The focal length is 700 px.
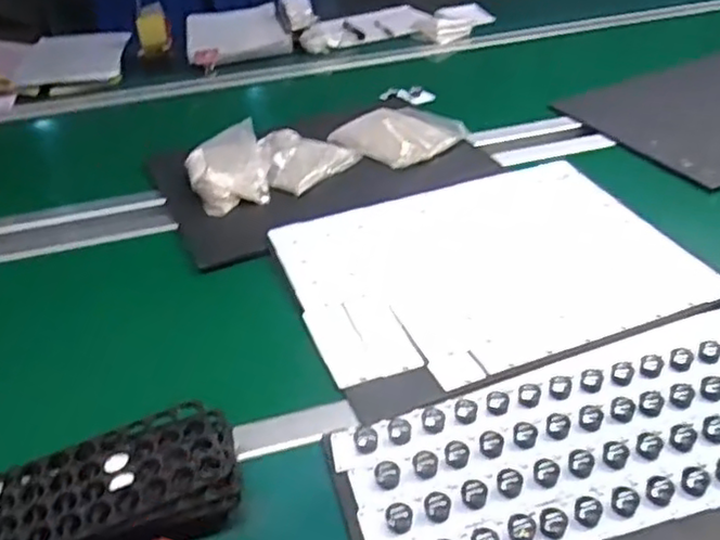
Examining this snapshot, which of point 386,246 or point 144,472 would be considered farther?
point 386,246

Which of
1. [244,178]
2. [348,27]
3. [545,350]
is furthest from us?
[348,27]

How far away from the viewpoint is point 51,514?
1.895 feet

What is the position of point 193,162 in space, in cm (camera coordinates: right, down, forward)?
(-24.5, -15.9, 103.2)

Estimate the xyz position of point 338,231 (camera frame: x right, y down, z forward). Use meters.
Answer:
(-0.028, -0.052, 0.945)

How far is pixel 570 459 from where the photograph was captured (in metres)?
0.624

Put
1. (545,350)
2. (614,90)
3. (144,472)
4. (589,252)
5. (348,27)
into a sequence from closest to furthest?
(144,472), (545,350), (589,252), (614,90), (348,27)

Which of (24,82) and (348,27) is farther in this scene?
(348,27)

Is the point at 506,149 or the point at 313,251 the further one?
the point at 506,149

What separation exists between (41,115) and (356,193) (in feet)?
2.521

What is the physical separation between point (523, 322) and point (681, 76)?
2.871 feet

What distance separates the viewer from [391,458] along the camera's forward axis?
0.646 m

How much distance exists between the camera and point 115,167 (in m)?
1.396

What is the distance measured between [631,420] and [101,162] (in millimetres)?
1126

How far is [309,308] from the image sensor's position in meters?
0.829

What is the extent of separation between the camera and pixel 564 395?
2.271 feet

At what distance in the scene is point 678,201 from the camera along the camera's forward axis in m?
1.003

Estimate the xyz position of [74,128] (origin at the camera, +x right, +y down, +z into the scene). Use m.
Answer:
(-0.571, -0.283, 1.402)

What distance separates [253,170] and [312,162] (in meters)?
0.099

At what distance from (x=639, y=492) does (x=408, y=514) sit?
0.199 metres

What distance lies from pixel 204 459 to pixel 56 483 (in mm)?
126

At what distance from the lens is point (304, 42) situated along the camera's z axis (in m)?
1.537

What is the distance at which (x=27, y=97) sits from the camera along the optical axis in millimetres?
1418
